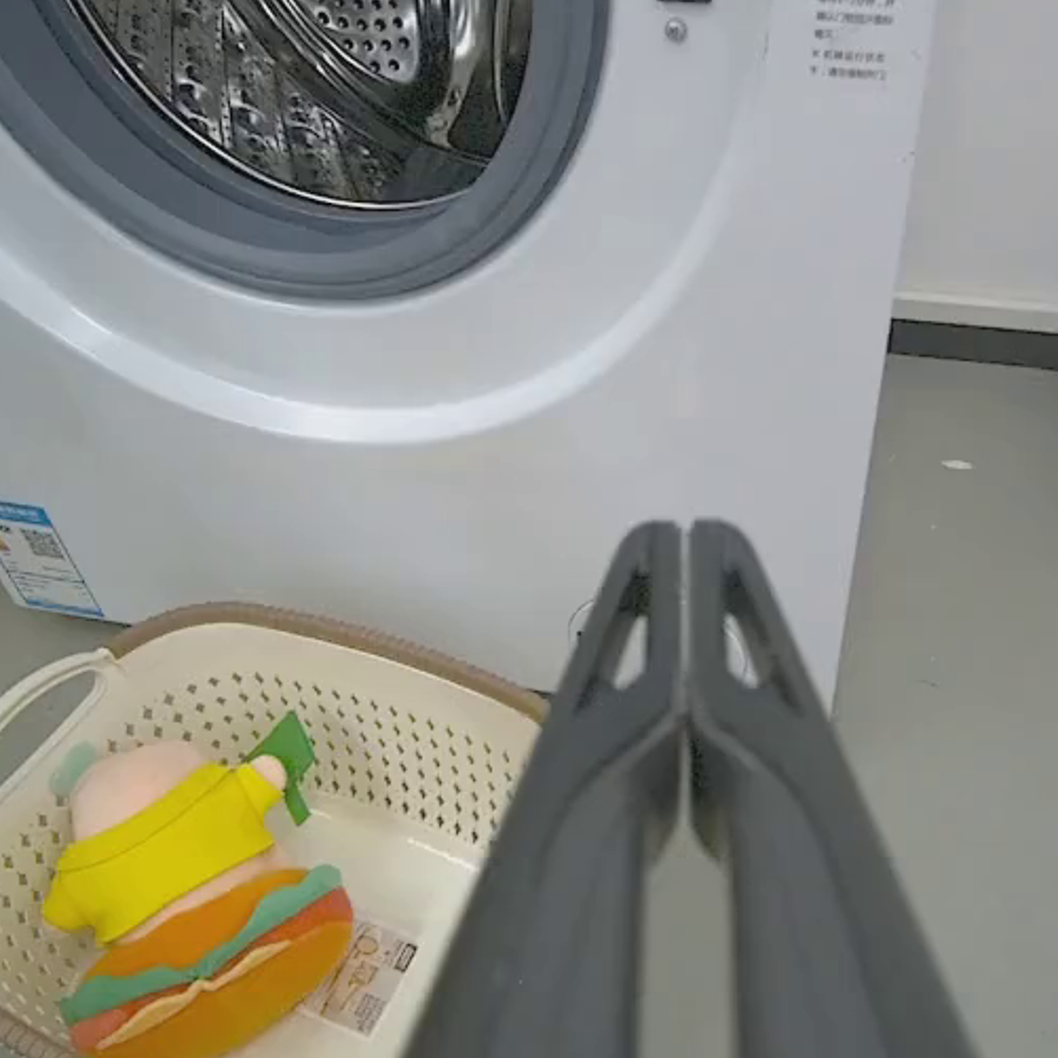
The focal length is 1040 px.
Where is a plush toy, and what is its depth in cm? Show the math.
Position in the image: (222, 921)
Opposite edges: (166, 742), (223, 1053)
Size in the image = √((223 - 166)² + (1053 - 742)²) = 316 px
True size ≈ 16.3 cm
Distance = focal length · true size / size in the image = 1040 · 16.3 / 316 = 53.6 cm
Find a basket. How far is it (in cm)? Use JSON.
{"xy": [205, 674], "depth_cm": 60.4}
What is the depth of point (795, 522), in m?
0.551
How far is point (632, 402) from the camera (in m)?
0.521
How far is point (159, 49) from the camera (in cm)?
63.0
